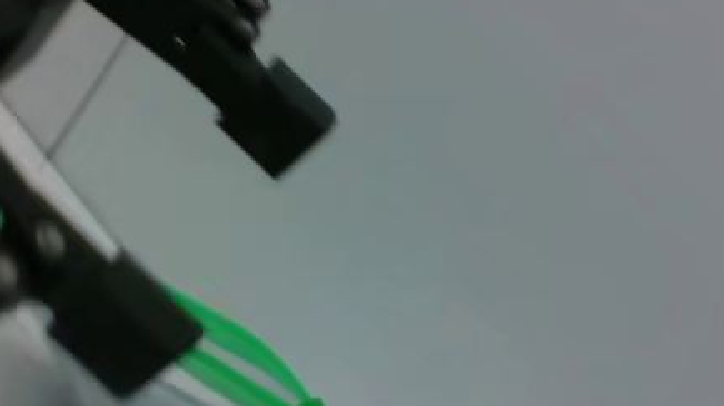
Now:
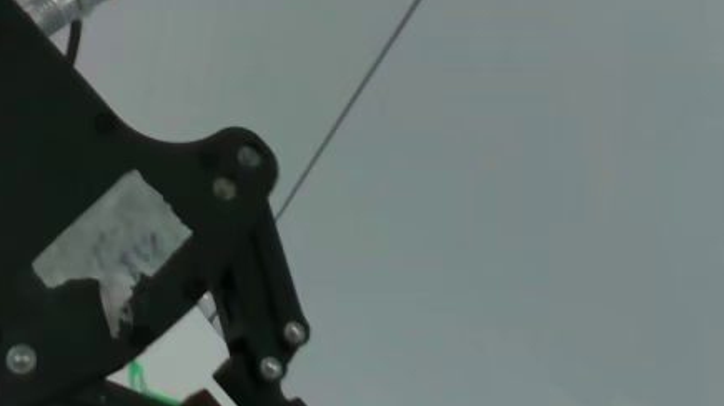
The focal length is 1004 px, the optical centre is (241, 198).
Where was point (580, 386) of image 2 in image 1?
[438, 211]
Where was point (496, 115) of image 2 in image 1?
out of view
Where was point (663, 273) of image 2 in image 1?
[532, 89]
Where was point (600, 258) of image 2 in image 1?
[467, 76]
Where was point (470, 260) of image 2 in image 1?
[331, 82]
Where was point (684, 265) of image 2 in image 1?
[555, 80]
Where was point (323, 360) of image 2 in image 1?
[171, 194]
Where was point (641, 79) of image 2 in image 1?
out of view
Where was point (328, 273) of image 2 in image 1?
[179, 100]
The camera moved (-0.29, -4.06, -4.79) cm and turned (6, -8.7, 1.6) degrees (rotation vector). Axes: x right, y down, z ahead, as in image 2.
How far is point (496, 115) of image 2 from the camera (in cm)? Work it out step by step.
In image 1: out of view, so can't triangulate
Estimated depth ~ 52.8 cm
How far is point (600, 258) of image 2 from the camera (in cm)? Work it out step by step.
In image 1: (467, 76)
Lens distortion: small
Without the rotation = (467, 76) rotated by (-6, 8.7, -1.6) degrees = (630, 170)
Disparity in y = 170 - 258 = -88 px
Pixels from centre = 170 - 198 = -28 px
Depth = (focal length * move down - pixels from centre * move ahead) / disparity = (1004 * (-4.06) - (-28) * (-4.79)) / (-88) = (-4076.24 - 134.12) / (-88) = -4210.36 / (-88) = 47.8 cm
